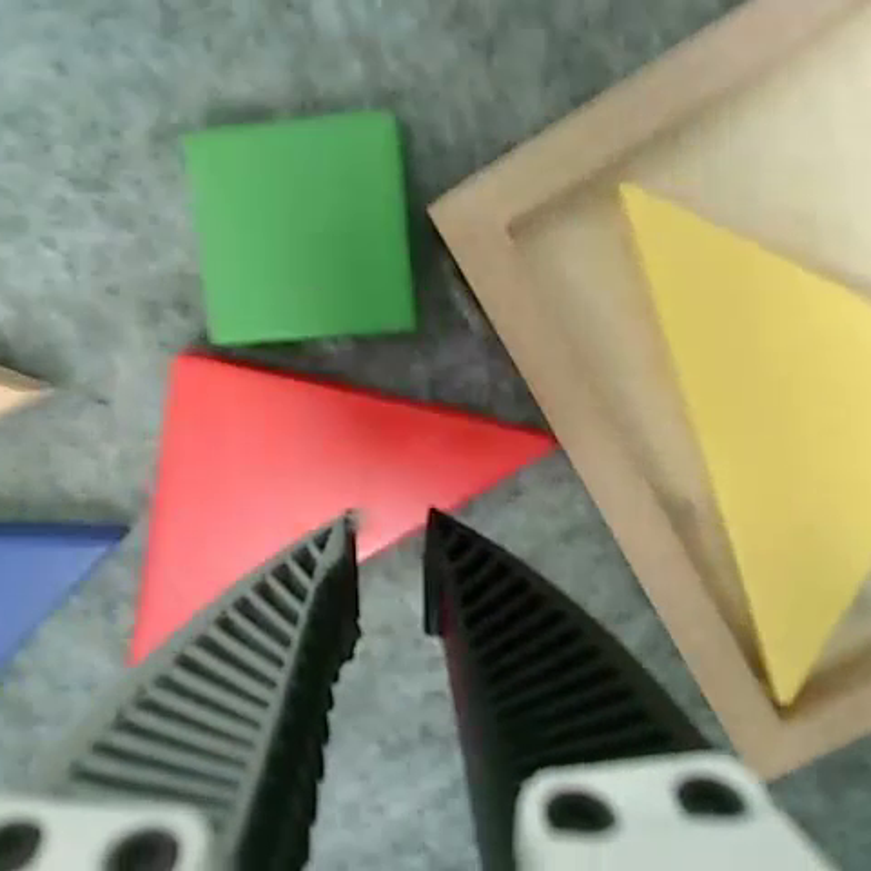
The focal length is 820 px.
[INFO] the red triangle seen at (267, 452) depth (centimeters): 15
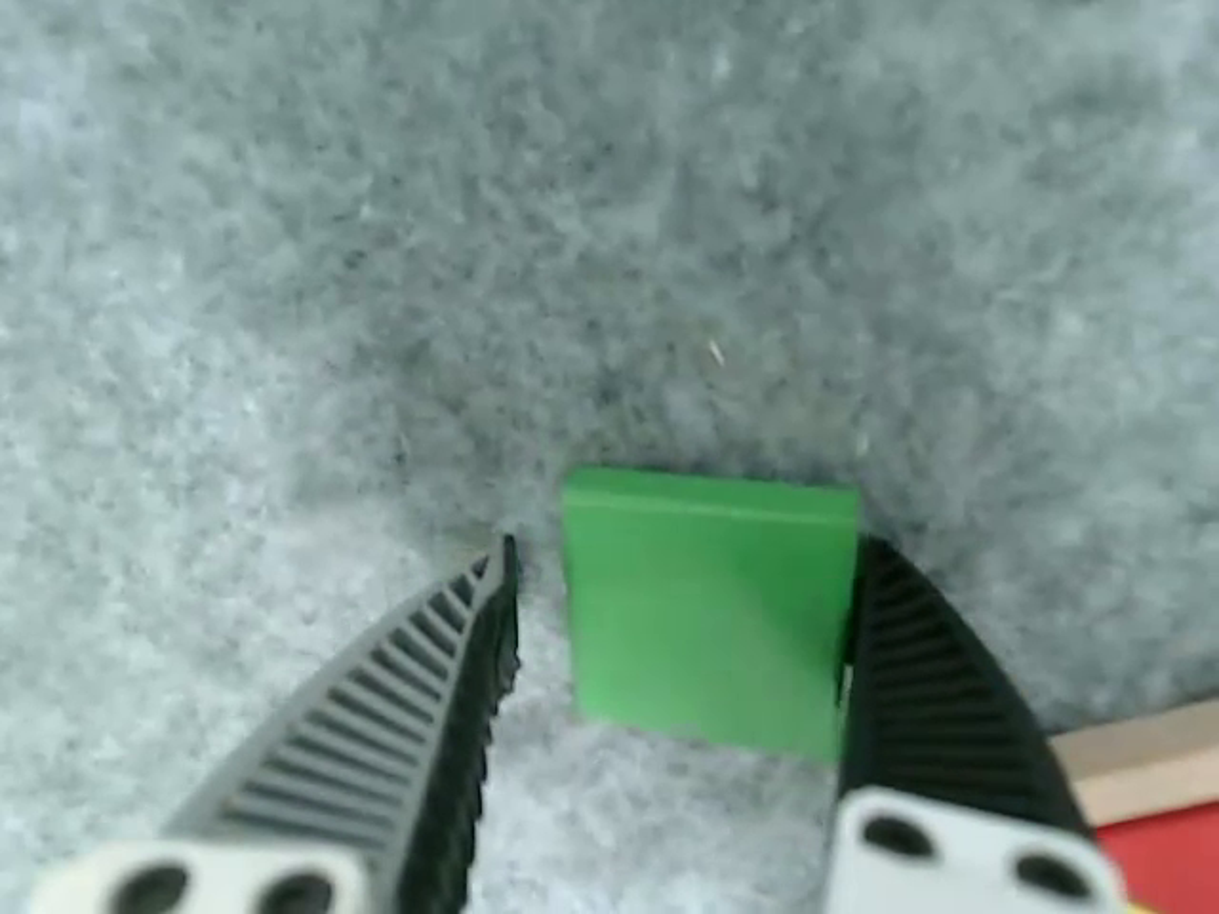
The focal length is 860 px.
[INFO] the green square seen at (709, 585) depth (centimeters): 11
